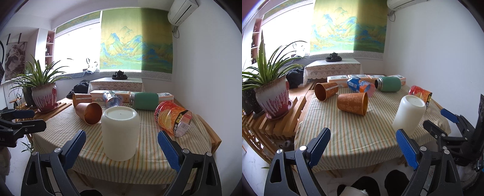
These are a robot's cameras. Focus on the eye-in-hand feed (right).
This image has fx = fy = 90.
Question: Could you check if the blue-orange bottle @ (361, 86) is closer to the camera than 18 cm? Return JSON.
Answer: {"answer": false}

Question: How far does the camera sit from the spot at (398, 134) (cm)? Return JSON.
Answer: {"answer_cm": 10.4}

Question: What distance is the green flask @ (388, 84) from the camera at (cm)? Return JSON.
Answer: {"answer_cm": 42.1}

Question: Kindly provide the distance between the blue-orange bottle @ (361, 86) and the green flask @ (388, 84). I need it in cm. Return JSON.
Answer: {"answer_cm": 14.0}

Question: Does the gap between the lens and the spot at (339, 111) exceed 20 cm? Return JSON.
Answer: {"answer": true}

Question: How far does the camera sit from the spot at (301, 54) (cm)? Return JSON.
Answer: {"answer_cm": 134.2}

